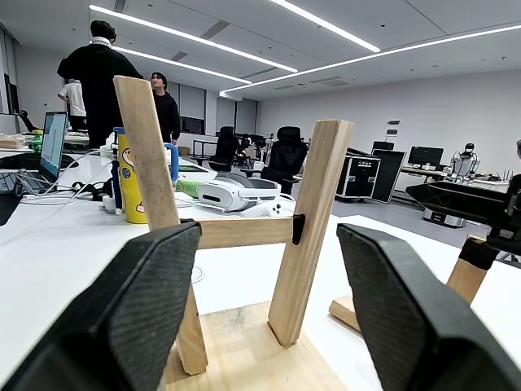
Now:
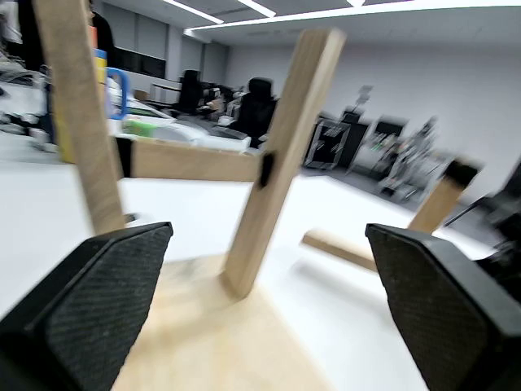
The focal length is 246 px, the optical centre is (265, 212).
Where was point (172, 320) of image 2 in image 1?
[229, 366]
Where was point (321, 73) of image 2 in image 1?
[341, 152]
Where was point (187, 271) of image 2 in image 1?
[239, 319]
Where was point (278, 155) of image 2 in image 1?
[307, 217]
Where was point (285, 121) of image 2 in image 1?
[314, 190]
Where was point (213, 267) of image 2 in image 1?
[261, 316]
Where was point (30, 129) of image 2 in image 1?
[101, 195]
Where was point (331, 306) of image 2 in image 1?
hidden
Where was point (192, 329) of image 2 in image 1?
[246, 375]
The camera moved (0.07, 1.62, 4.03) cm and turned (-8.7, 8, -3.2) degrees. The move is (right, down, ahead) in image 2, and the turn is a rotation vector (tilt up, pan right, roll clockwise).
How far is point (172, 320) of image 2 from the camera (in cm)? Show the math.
Match in image 1: (229, 366)
Lens distortion: small
Without the rotation = (229, 366) rotated by (8.7, -8, 3.2) degrees = (190, 319)
Parallax in x = 190 − 172 = 18 px
Pixels from centre = 190 − 265 = -75 px
Depth = (focal length × move right − pixels from centre × move ahead) / parallax = (246 × 0.07 − (-75) × 4.03) / 18 = (17.22 − (-302.25)) / 18 = 319.47 / 18 = 17.7 cm
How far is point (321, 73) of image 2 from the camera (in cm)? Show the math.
Match in image 1: (341, 152)
Lens distortion: small
Without the rotation = (341, 152) rotated by (8.7, -8, 3.2) degrees = (312, 117)
Parallax in y = 117 − 73 = 44 px
Pixels from centre = 117 − 212 = -95 px
Depth = (focal length × move down − pixels from centre × move ahead) / parallax = (246 × 1.62 − (-95) × 4.03) / 44 = (398.52 − (-382.85)) / 44 = 781.37 / 44 = 17.8 cm
